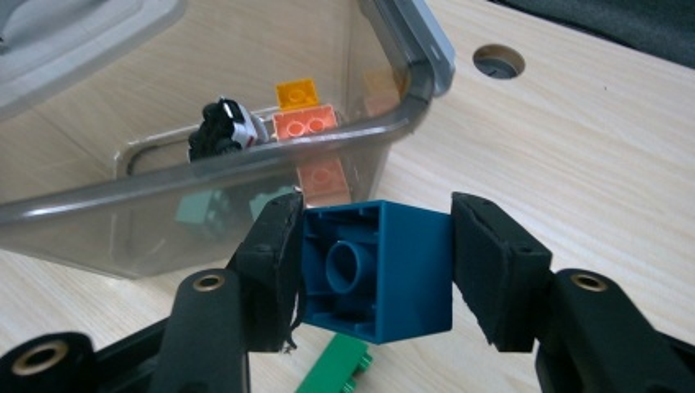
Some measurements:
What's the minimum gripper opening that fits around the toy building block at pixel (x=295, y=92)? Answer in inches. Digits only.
1.3

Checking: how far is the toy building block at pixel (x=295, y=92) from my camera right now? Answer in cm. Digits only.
29.4

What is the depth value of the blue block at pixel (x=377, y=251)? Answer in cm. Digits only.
8.9

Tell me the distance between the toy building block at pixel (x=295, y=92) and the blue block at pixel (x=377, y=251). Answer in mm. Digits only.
233

